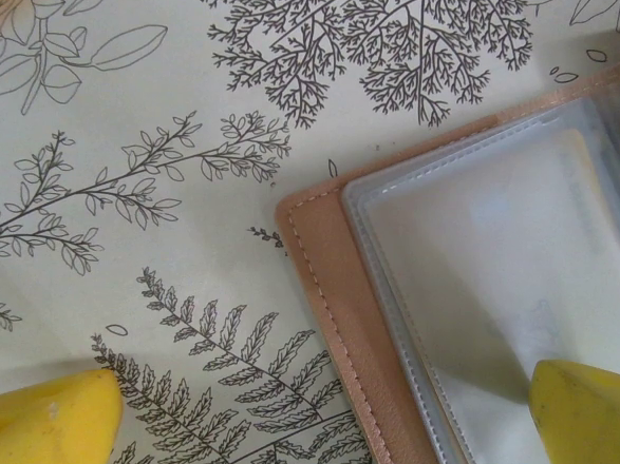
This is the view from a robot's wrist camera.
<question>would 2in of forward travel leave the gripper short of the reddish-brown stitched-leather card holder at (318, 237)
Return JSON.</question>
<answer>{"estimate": false}</answer>
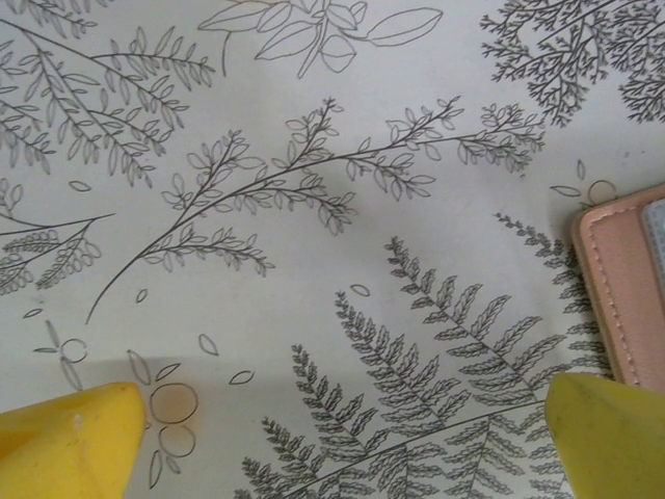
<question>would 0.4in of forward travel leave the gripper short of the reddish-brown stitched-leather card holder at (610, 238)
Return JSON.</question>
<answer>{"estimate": true}</answer>
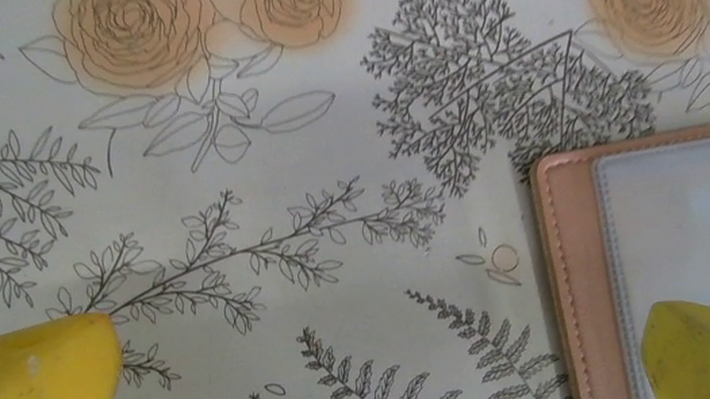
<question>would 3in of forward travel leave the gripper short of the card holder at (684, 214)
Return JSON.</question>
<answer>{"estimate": false}</answer>
